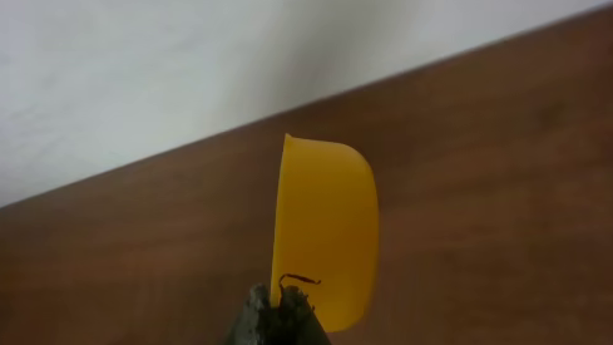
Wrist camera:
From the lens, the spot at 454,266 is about eleven inches away.
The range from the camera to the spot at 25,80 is fourteen inches.
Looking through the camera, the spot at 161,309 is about sixteen inches away.
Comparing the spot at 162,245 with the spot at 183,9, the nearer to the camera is the spot at 183,9.
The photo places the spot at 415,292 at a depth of eleven inches.
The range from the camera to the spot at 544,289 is ten inches.
